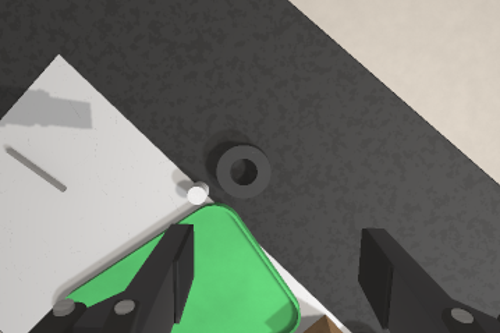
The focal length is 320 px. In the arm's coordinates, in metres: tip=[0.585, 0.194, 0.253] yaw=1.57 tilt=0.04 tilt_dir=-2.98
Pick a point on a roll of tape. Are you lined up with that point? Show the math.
Roll of tape: pixel (244, 186)
Where the gripper would land: (264, 149)
Error right in the picture: about -0.023 m
Error up in the picture: about -0.040 m
Picture right, in the arm's axes = (cos(yaw), sin(yaw)) = (cos(1.57), sin(1.57)) = (0.001, 1.000)
Picture up, in the arm's axes = (-sin(yaw), cos(yaw)) = (-1.000, 0.001)
Move = error right * picture right + error up * picture up = -0.023 * (0.001, 1.000) + (-0.040) * (-1.000, 0.001) = (0.040, -0.023) m
New position = tip + move = (0.585, 0.194) + (0.040, -0.023) = (0.625, 0.171) m
Length of the move = sqrt(0.040^2 + (-0.023)^2) = 0.046 m
Lined up (within 0.02 m)? 0.046 >= 0.02, so no
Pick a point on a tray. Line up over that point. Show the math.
Tray: pixel (217, 307)
Where the gripper would land: (264, 149)
Error right in the picture: about -0.055 m
Error up in the picture: about -0.203 m
Picture right, in the arm's axes = (cos(yaw), sin(yaw)) = (cos(1.57), sin(1.57)) = (0.001, 1.000)
Picture up, in the arm's axes = (-sin(yaw), cos(yaw)) = (-1.000, 0.001)
Move = error right * picture right + error up * picture up = -0.055 * (0.001, 1.000) + (-0.203) * (-1.000, 0.001) = (0.203, -0.055) m
New position = tip + move = (0.585, 0.194) + (0.203, -0.055) = (0.788, 0.139) m
Length of the move = sqrt(0.203^2 + (-0.055)^2) = 0.210 m
Already lined up (within 0.02 m)? 0.210 >= 0.02, so no
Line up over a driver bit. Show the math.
Driver bit: pixel (36, 170)
Where the gripper would land: (264, 149)
Error right in the picture: about -0.273 m
Error up in the picture: about -0.029 m
Picture right, in the arm's axes = (cos(yaw), sin(yaw)) = (cos(1.57), sin(1.57)) = (0.001, 1.000)
Picture up, in the arm's axes = (-sin(yaw), cos(yaw)) = (-1.000, 0.001)
Move = error right * picture right + error up * picture up = -0.273 * (0.001, 1.000) + (-0.029) * (-1.000, 0.001) = (0.029, -0.273) m
New position = tip + move = (0.585, 0.194) + (0.029, -0.273) = (0.614, -0.079) m
Length of the move = sqrt(0.029^2 + (-0.273)^2) = 0.275 m
Already lined up (within 0.02 m)? 0.275 >= 0.02, so no
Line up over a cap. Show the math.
Cap: pixel (198, 192)
Where the gripper would land: (264, 149)
Error right in the picture: about -0.075 m
Error up in the picture: about -0.048 m
Picture right, in the arm's axes = (cos(yaw), sin(yaw)) = (cos(1.57), sin(1.57)) = (0.001, 1.000)
Picture up, in the arm's axes = (-sin(yaw), cos(yaw)) = (-1.000, 0.001)
Move = error right * picture right + error up * picture up = -0.075 * (0.001, 1.000) + (-0.048) * (-1.000, 0.001) = (0.048, -0.075) m
New position = tip + move = (0.585, 0.194) + (0.048, -0.075) = (0.633, 0.119) m
Length of the move = sqrt(0.048^2 + (-0.075)^2) = 0.089 m
Already lined up (within 0.02 m)? 0.089 >= 0.02, so no
